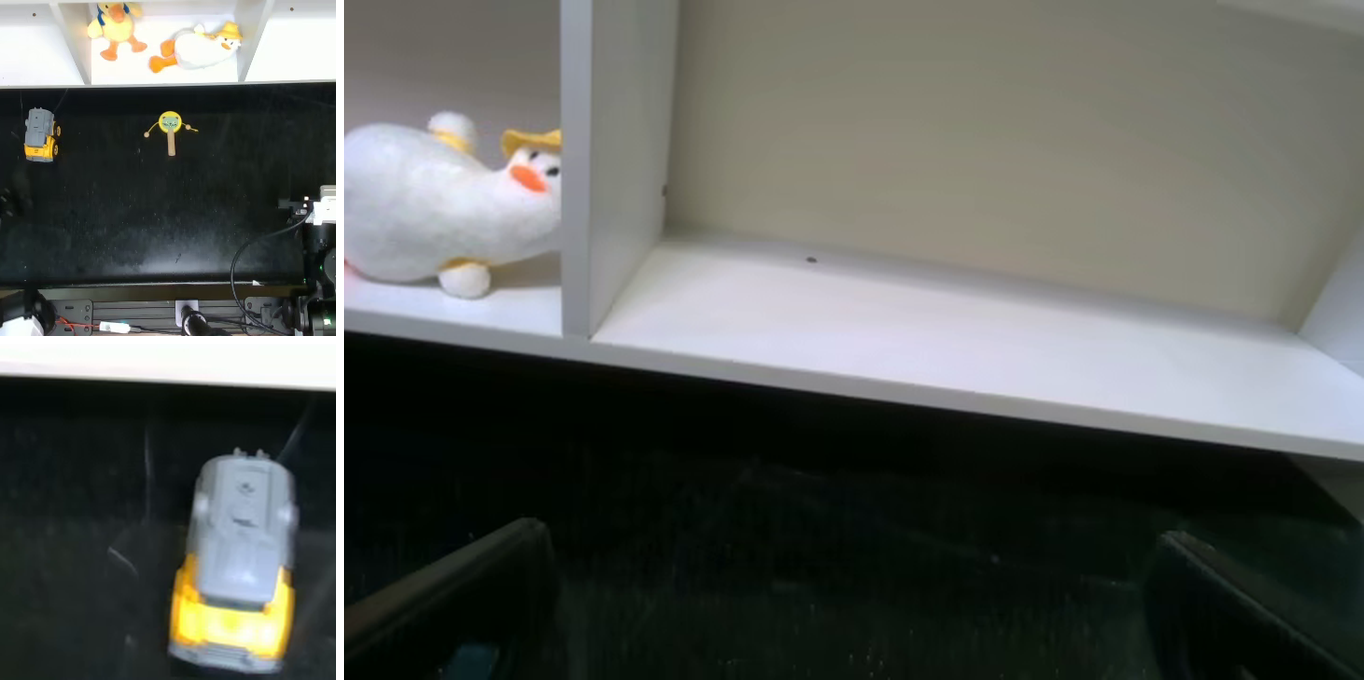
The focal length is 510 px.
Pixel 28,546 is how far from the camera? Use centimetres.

32.5 centimeters

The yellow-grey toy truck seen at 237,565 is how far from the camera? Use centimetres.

24.9 centimeters

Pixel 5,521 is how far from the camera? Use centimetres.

33.6 centimeters

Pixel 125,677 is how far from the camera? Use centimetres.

28.1 centimeters

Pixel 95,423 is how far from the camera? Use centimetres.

38.3 centimeters

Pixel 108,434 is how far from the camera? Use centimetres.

37.8 centimeters

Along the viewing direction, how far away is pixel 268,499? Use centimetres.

26.7 centimeters

